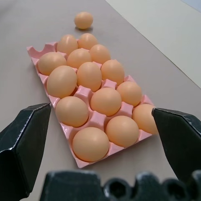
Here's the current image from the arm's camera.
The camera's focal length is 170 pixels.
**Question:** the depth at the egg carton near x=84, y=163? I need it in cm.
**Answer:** about 18.1 centimeters

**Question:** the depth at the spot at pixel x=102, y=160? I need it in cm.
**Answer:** about 21.5 centimeters

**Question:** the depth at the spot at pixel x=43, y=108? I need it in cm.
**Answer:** about 8.7 centimeters

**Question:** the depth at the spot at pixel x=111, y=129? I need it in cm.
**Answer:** about 20.9 centimeters

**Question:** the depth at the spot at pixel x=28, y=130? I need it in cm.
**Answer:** about 6.4 centimeters

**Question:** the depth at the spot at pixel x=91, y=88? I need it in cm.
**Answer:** about 25.1 centimeters

